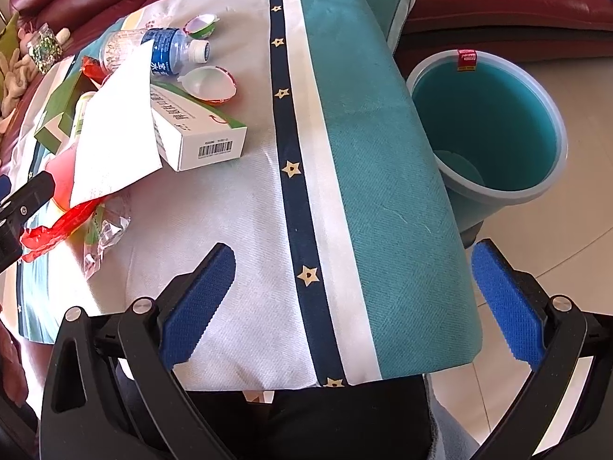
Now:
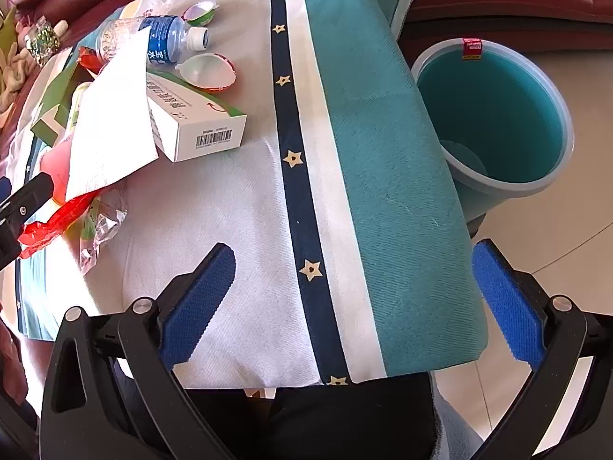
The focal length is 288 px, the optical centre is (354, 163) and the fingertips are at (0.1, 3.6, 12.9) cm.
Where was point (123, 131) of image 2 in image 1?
[128, 141]
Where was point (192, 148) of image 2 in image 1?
[195, 158]
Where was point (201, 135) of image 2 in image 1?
[203, 146]
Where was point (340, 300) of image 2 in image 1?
[336, 305]
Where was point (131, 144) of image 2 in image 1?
[135, 153]
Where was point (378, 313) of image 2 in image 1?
[373, 318]
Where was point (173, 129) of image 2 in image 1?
[176, 140]
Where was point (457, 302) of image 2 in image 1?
[451, 307]
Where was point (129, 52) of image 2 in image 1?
[133, 64]
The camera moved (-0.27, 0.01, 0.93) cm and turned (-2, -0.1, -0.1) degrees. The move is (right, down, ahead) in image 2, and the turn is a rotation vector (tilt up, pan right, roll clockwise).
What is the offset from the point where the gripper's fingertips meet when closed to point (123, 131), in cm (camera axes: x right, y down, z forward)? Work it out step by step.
Match in image 1: (128, 141)
Lens distortion: too large to triangulate
Estimated depth ~ 17.9 cm
Right of the camera ~ -18.9 cm
Down from the camera ~ -2.6 cm
Offset = (right, down, depth) - fingertips = (-18.9, -2.6, 17.9) - (0.1, 3.6, 12.9) = (-19.0, -6.2, 5.0) cm
Would the fingertips close on that exact spot? no
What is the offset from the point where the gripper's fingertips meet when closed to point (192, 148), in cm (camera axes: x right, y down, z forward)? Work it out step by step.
Match in image 1: (195, 158)
Lens distortion: too large to triangulate
Estimated depth ~ 18.5 cm
Right of the camera ~ -11.7 cm
Down from the camera ~ -1.1 cm
Offset = (right, down, depth) - fingertips = (-11.7, -1.1, 18.5) - (0.1, 3.6, 12.9) = (-11.8, -4.7, 5.6) cm
Would the fingertips close on that exact spot? no
